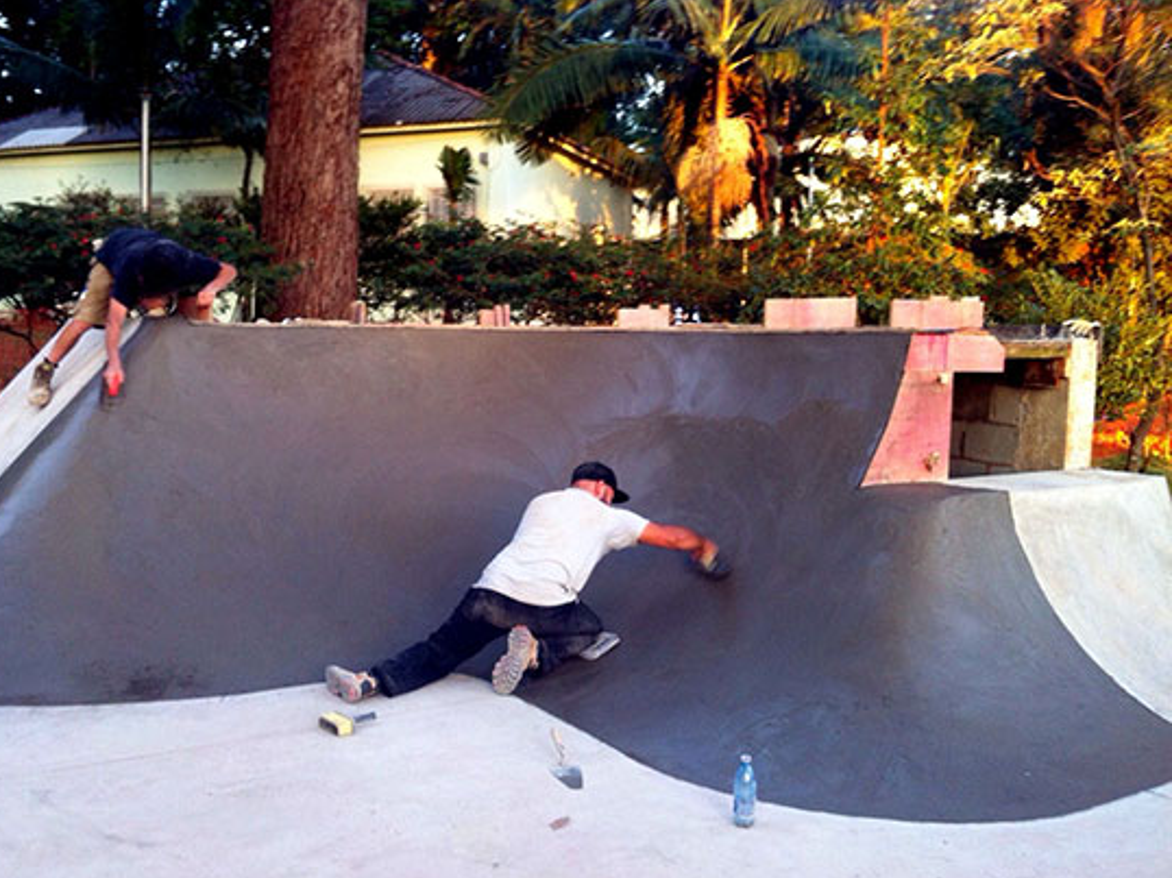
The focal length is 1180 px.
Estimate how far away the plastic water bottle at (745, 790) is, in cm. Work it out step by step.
Edges: (744, 753), (744, 828)
Actual size ≈ 25.5 cm
Size in pixels = 828 - 753 = 75 px
Depth = focal length * actual size / size in pixels = 1180 * 25.5 / 75 = 401.2 cm
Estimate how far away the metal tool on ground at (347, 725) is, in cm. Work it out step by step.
Edges: (318, 718), (377, 718)
Actual size ≈ 24.5 cm
Size in pixels = 377 - 318 = 59 px
Depth = focal length * actual size / size in pixels = 1180 * 24.5 / 59 = 490.0 cm
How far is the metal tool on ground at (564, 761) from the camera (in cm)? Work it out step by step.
Edges: (551, 729), (583, 787)
Actual size ≈ 25.0 cm
Size in pixels = sqrt((583 - 551)^2 + (787 - 729)^2) = 66 px
Depth = focal length * actual size / size in pixels = 1180 * 25.0 / 66 = 447.0 cm
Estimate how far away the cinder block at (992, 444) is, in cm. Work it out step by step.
Edges: (961, 443), (1017, 443)
Actual size ≈ 33.8 cm
Size in pixels = 1017 - 961 = 56 px
Depth = focal length * actual size / size in pixels = 1180 * 33.8 / 56 = 712.2 cm
